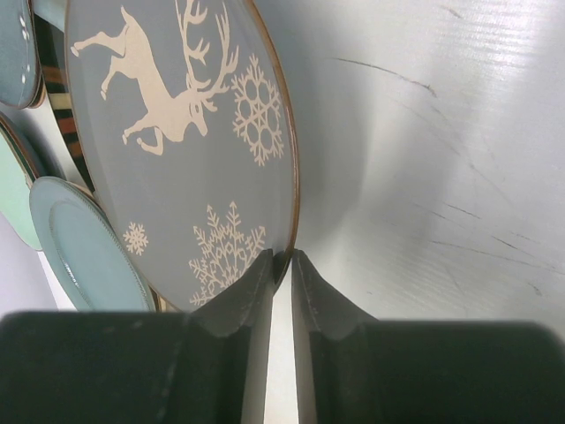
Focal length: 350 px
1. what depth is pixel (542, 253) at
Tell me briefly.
Its depth is about 14.2 cm.
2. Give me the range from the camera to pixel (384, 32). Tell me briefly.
It's about 14.2 cm away.
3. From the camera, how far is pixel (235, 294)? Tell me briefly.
9.3 cm.
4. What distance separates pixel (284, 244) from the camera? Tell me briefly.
The camera is 15.6 cm from pixel (284, 244).
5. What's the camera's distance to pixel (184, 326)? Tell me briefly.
3.8 cm or so.
